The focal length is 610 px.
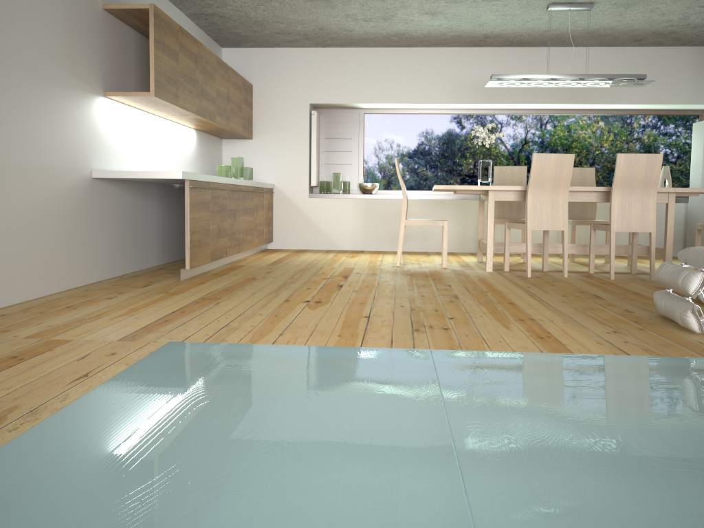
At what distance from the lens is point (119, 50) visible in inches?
185

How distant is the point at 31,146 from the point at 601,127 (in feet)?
21.3

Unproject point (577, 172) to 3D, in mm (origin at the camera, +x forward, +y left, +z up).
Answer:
(6809, -2516, 821)

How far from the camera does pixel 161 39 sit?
4534 mm

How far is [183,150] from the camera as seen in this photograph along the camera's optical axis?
20.2 ft

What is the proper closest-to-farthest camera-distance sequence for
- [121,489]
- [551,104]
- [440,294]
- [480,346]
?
[121,489], [480,346], [440,294], [551,104]

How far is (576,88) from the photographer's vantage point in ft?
23.6

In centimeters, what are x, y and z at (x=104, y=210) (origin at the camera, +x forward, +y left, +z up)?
(449, 183, 26)

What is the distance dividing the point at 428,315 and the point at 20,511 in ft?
7.75

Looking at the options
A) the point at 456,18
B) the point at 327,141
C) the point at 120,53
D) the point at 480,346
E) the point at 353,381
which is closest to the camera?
the point at 353,381

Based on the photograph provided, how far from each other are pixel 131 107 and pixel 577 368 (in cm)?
406

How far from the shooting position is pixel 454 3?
222 inches

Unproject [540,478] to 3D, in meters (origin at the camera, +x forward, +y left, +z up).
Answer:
(1.36, -0.42, -0.52)

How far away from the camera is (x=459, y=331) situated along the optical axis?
2896 millimetres

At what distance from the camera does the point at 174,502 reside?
1.22 m

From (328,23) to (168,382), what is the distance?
16.9 ft

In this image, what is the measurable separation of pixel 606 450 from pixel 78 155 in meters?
3.77

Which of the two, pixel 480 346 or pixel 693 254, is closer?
pixel 480 346

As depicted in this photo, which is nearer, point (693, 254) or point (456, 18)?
point (693, 254)

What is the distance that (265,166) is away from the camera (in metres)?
7.51

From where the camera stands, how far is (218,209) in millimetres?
5199

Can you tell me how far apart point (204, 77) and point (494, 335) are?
155 inches

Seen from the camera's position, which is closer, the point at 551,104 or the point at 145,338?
the point at 145,338
